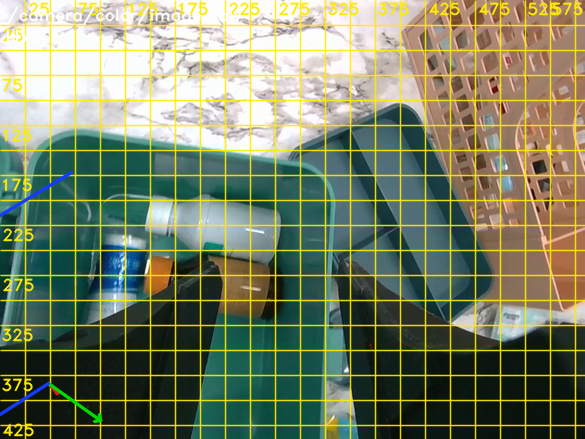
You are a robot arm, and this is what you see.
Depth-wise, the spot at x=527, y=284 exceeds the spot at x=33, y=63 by 5.4 cm.
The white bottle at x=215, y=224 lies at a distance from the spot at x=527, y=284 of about 29.3 cm.
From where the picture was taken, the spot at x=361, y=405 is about 10.5 cm away.
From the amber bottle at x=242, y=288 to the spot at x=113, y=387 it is 20.6 cm.
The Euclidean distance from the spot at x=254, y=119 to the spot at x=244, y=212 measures 10.6 cm.
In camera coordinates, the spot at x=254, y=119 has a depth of 33.4 cm.
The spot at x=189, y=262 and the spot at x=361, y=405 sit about 19.2 cm from each other.
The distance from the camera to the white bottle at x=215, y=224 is 26.6 cm.
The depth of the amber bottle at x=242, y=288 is 26.6 cm.
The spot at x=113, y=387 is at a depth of 6.1 cm.
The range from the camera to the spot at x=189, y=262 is 26.8 cm.
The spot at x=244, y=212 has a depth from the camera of 27.6 cm.
